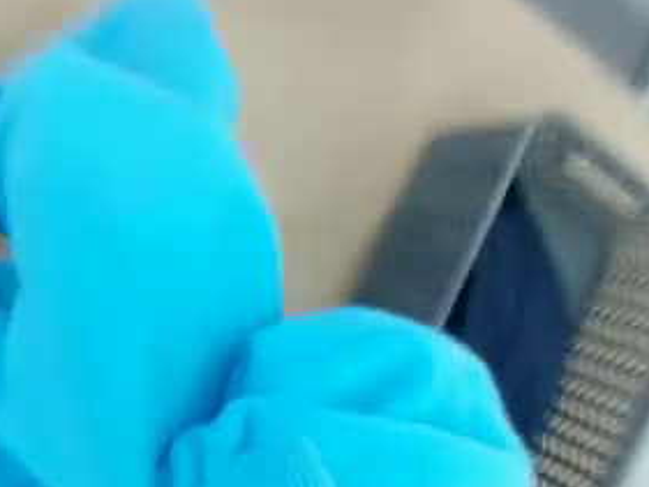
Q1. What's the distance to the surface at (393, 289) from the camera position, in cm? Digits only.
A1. 57.0

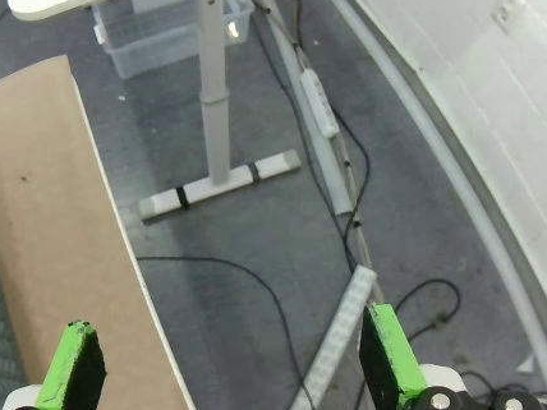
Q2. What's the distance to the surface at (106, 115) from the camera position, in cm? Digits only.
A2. 146.9

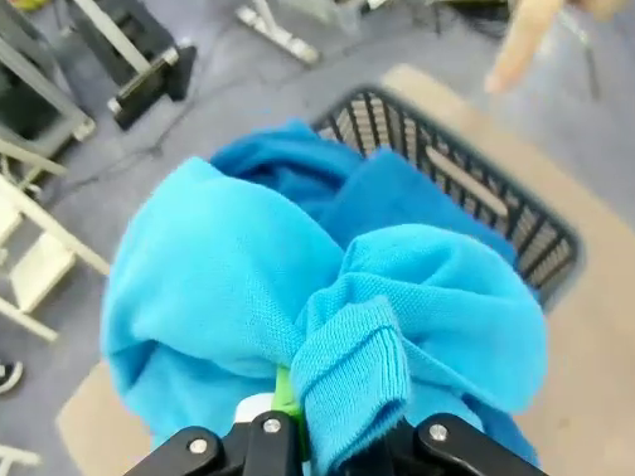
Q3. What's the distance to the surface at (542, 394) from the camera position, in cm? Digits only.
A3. 34.2

